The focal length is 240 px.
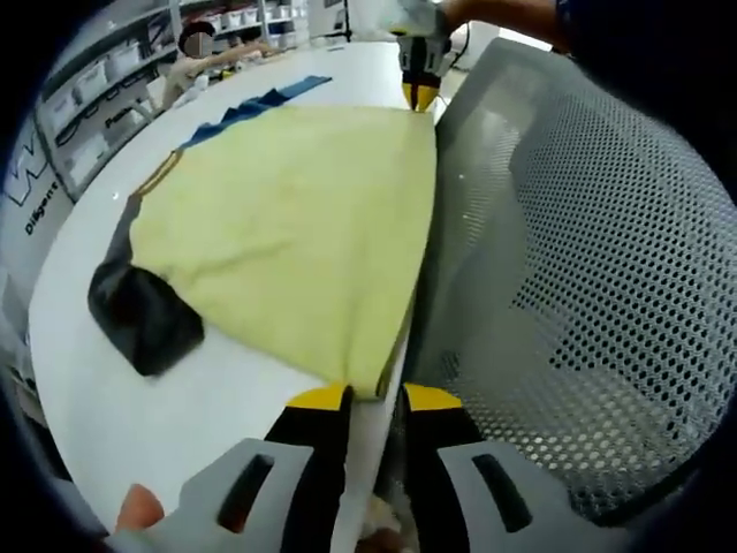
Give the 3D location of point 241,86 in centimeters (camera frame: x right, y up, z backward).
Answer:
(-43.9, 62.3, -53.4)

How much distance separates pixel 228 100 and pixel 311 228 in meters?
0.615

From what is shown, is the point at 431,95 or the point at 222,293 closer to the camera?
the point at 222,293

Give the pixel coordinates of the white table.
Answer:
[127, 426]

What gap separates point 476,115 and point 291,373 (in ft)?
1.079

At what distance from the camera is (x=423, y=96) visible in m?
0.278

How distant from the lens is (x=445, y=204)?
0.721ft

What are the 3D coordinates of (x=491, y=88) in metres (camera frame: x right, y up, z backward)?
(0.144, 0.230, -0.208)

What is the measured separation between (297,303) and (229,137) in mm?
319

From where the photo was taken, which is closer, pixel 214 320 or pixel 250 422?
pixel 250 422

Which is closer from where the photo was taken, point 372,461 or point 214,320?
point 372,461

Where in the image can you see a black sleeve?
(141, 317)

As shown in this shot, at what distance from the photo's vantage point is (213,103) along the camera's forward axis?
1.537 feet

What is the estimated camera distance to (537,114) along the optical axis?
0.445 feet

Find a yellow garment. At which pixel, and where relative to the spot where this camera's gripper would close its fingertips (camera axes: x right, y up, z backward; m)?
(294, 225), offset (-0.063, 0.092, -0.065)

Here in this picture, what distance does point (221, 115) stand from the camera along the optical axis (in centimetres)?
37.4

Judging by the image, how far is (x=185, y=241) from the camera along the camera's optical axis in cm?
18.3

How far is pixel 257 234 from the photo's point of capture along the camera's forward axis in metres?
0.185

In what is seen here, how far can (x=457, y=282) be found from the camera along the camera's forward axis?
168mm

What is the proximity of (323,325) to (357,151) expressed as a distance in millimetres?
196

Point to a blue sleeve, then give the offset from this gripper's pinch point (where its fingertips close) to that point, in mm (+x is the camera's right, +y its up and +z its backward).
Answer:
(263, 104), offset (-203, 367, -211)
